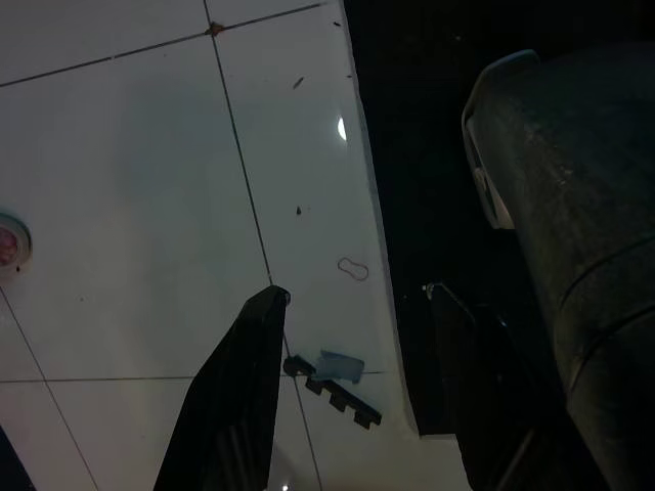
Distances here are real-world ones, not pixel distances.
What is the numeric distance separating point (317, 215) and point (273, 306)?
570mm

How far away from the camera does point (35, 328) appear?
32.37 inches

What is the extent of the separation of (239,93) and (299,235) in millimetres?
235

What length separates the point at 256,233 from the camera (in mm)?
688

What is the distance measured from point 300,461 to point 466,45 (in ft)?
2.624

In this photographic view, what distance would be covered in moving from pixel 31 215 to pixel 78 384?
1.152 ft

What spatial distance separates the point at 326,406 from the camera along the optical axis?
2.537ft

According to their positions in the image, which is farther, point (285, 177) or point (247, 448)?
point (285, 177)

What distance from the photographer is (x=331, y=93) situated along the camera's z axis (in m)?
0.588

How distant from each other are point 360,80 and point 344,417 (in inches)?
23.33

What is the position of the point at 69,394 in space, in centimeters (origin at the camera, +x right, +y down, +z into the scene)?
(-55.0, 31.5, 84.7)

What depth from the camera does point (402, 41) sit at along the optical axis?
548mm

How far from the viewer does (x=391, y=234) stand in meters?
0.643

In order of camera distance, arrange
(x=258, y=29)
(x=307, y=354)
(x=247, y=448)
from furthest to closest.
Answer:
(x=307, y=354) → (x=258, y=29) → (x=247, y=448)

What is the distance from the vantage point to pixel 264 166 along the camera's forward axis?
25.35 inches

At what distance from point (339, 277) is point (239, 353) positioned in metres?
0.607

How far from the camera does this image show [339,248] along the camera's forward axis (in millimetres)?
669

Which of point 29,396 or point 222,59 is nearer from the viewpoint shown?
point 222,59

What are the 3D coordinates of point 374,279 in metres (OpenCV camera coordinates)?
(0.065, 0.060, 0.675)

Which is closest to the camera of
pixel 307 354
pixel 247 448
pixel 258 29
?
pixel 247 448

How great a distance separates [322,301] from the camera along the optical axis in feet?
2.312

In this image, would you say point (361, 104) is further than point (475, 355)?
Yes

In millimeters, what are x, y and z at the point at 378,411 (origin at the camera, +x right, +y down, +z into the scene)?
(81, 312, 763)
